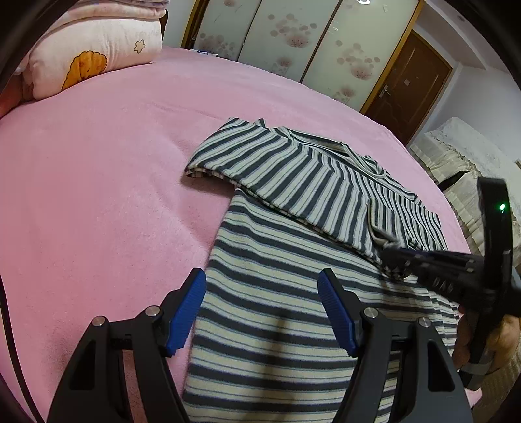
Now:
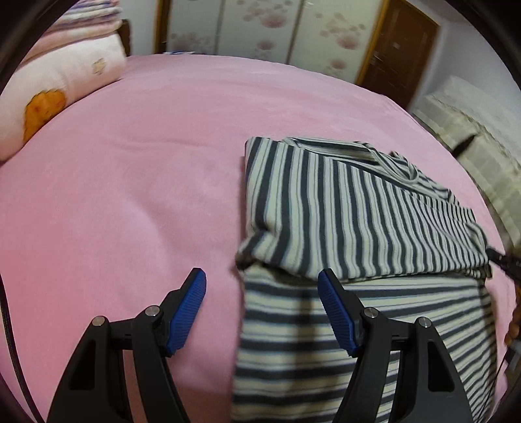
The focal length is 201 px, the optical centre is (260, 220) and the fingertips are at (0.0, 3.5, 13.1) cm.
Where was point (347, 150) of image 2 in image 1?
[324, 142]
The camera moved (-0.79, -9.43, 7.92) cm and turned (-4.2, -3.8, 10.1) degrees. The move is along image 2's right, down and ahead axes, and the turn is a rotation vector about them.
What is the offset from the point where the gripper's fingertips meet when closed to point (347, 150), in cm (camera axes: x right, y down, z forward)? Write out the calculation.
In image 1: (324, 142)
Lens distortion: too large to triangulate
Depth by eye ≈ 25.2 cm
Right of the camera ≈ 12.2 cm
Down from the camera ≈ -9.9 cm
From the fingertips = (right, down, depth) - fingertips = (12.2, -9.9, 25.2) - (0.0, 3.5, 13.1) = (12.2, -13.4, 12.1) cm
If I closed now, would that point be between the fingertips? no
